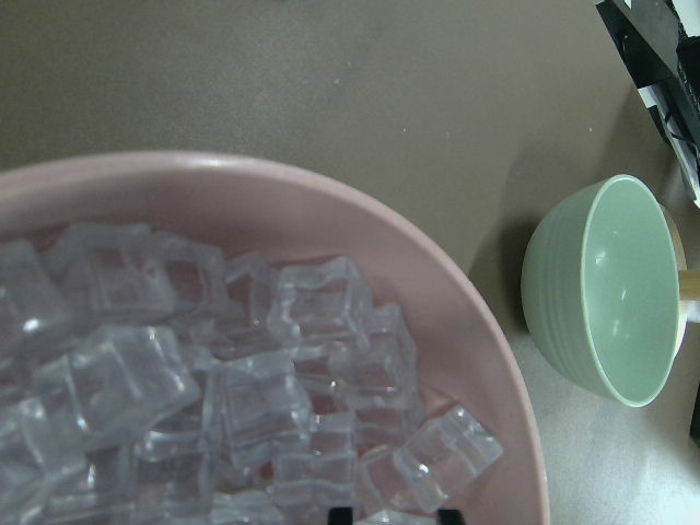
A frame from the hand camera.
(1) distance from camera to pixel (113, 97)? Answer in cm. Return JSON.
Solution: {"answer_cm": 17.4}
(2) please estimate depth for the pale green bowl at (613, 295)
Answer in cm. Return JSON.
Solution: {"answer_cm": 34.8}
(3) Find the real distance, not the image one, between pixel (113, 97) and the pale green bowl at (613, 295). Answer in cm. Return JSON.
Solution: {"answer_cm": 32.5}
(4) Tell me how far into the scene pixel (85, 109) sits, measured from the camera. Answer in cm. Return JSON.
Solution: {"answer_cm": 16.8}
